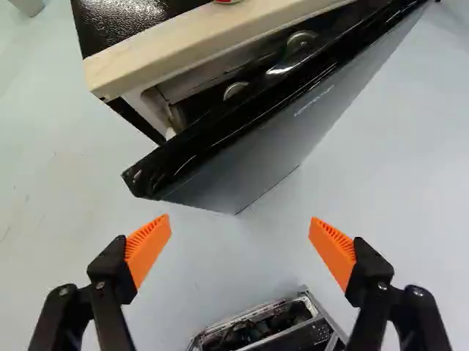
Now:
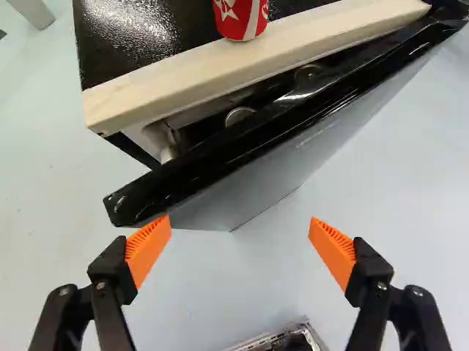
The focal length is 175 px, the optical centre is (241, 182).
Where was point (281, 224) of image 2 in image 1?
[281, 202]
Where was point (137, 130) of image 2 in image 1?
[136, 96]
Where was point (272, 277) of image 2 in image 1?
[274, 251]
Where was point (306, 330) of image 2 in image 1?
[306, 297]
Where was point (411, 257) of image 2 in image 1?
[408, 230]
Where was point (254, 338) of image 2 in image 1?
[259, 306]
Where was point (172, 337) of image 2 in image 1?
[182, 307]
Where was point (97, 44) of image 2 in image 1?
[94, 17]
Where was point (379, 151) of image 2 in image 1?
[379, 127]
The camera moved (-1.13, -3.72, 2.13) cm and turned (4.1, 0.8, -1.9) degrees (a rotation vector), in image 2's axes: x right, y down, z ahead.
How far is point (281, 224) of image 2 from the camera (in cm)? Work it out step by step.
In image 1: (281, 202)
Lens distortion: small
Without the rotation = (281, 202) rotated by (-4.1, -0.8, 1.9) degrees = (278, 216)
Shift in y = 216 − 224 = -8 px, too small to triangulate
Estimated depth ≈ 89.5 cm
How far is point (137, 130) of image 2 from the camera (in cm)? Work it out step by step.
In image 1: (136, 96)
Lens distortion: small
Without the rotation = (136, 96) rotated by (-4.1, -0.8, 1.9) degrees = (139, 107)
Shift in y = 107 − 130 = -23 px
Pixels from centre = 107 − 182 = -75 px
Depth = (focal length × move down − pixels from centre × move ahead) / shift = (175 × (-3.72) − (-75) × 2.13) / (-23) = (-651 − (-159.75)) / (-23) = -491.25 / (-23) = 21.4 cm
